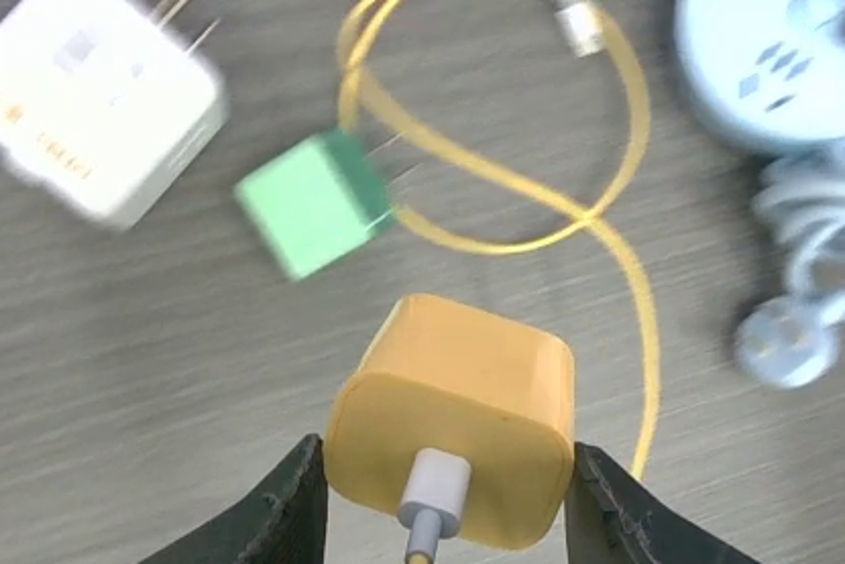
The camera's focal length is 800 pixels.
Q1. If rows were numbered upward starting from the bottom edge, which of the green plug seen at (318,204) or the white adapter seen at (88,88) would be in a lower-numbered row? Answer in JSON.
A1. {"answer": "the green plug"}

Q2. If a cursor moved straight across the picture from left to right, would it pass the socket seen at (789,41) before the yellow charger block seen at (453,422)? Answer in JSON.
A2. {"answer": "no"}

Q3. Suppose wrapping paper unrolled sideways across the frame reached the yellow charger block seen at (453,422) first and the white adapter seen at (88,88) second. Which edge, left or right, did it start at? Answer in JSON.
A3. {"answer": "right"}

Q4. If you reflected this image in a mirror held along its side edge, would the reflection show the white adapter seen at (88,88) to the left or right of the socket seen at (789,41)? Answer in JSON.
A4. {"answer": "right"}

Q5. If depth is the z coordinate along the optical axis, pointing away from the lens, is the depth of the green plug seen at (318,204) lower than that of the yellow charger block seen at (453,422)? Answer in JSON.
A5. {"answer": "no"}

